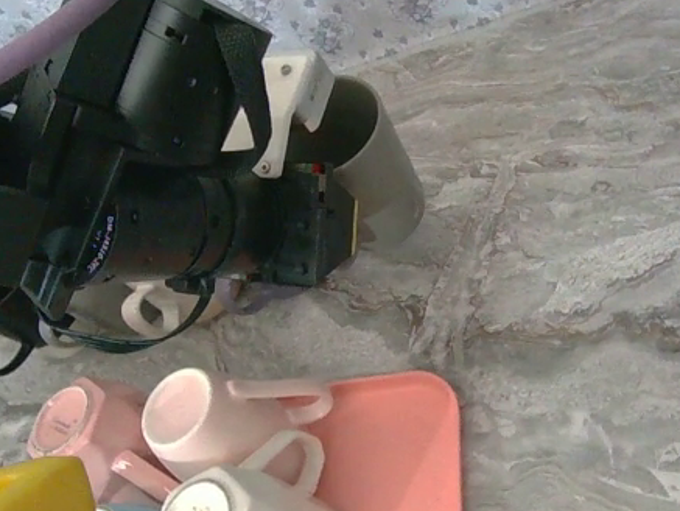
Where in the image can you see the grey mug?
[383,173]

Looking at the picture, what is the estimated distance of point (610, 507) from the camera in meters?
0.335

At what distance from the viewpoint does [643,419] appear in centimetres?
35.4

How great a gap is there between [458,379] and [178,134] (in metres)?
0.276

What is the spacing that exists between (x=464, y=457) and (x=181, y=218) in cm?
24.6

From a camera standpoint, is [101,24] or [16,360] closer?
[101,24]

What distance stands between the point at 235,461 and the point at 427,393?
136 mm

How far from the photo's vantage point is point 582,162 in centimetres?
48.9

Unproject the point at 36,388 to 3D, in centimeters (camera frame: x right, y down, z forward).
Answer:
(-30.2, 13.3, 62.9)

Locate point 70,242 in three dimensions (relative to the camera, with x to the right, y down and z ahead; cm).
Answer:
(-9.9, -0.5, 23.0)

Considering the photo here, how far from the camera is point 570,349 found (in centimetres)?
40.1

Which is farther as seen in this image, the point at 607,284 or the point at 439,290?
the point at 439,290

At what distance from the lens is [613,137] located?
1.605ft

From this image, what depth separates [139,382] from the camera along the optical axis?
569mm

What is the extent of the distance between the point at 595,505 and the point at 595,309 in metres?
0.131

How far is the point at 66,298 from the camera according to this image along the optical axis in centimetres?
23.8

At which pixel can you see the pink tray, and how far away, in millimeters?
(406, 500), 388 millimeters

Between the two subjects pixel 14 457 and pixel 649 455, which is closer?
pixel 649 455

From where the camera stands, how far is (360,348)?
0.480 metres
